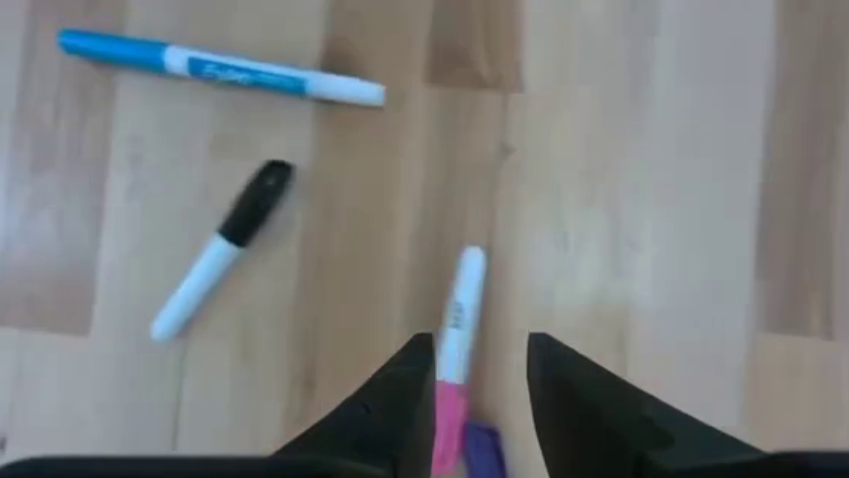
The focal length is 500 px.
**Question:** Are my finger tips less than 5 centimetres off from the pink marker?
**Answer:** No.

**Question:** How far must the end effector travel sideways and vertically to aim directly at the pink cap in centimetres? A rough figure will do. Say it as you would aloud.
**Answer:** Left by zero centimetres, down by five centimetres.

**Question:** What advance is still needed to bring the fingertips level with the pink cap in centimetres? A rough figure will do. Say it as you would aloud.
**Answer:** Six centimetres.

